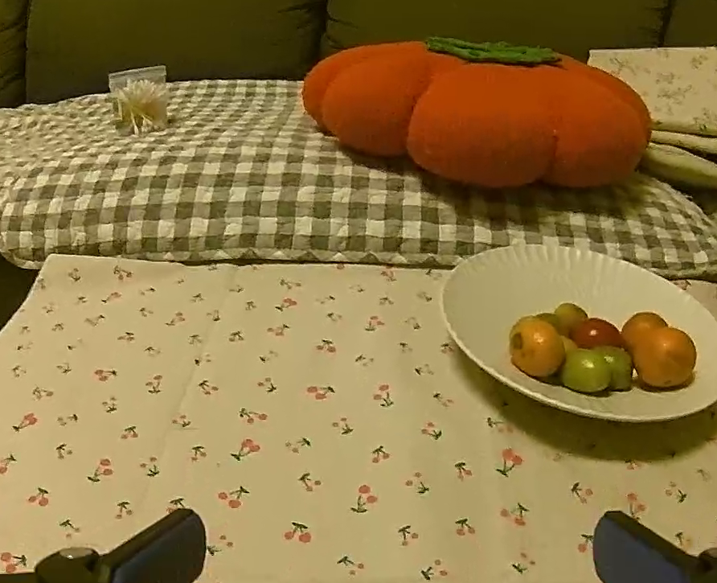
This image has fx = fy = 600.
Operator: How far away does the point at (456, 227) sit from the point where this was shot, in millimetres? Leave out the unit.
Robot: 516
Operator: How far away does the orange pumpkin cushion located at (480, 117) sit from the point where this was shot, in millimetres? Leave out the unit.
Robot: 489
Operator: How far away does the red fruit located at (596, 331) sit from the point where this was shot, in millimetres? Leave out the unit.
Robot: 391
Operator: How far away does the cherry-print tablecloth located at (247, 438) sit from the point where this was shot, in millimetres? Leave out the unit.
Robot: 342
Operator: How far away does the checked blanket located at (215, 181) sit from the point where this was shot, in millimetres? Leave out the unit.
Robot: 532
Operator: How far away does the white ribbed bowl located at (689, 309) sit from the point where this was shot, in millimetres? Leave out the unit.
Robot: 414
